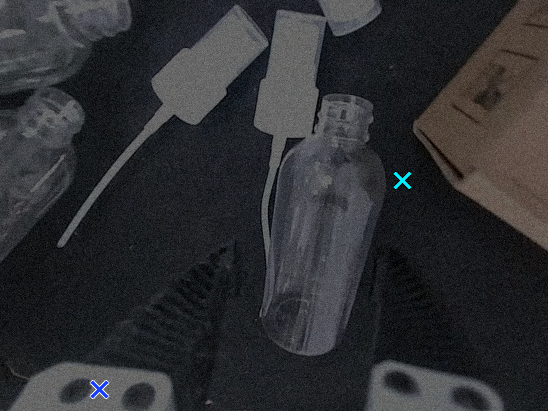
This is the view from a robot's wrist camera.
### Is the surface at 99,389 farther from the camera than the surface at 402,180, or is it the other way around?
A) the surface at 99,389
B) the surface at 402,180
B)

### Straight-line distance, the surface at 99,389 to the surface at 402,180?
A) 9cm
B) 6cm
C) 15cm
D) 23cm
C)

